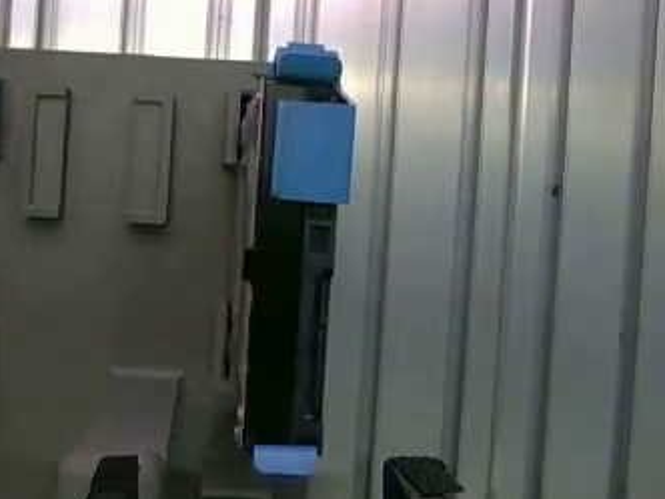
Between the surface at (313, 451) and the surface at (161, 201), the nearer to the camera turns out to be the surface at (313, 451).
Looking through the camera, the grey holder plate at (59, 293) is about 34.7 cm away.
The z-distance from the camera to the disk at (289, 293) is 21.5 cm.
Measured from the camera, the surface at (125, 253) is 35.0 cm away.
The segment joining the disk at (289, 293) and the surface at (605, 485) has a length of 25.2 cm.
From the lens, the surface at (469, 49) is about 38.0 cm away.
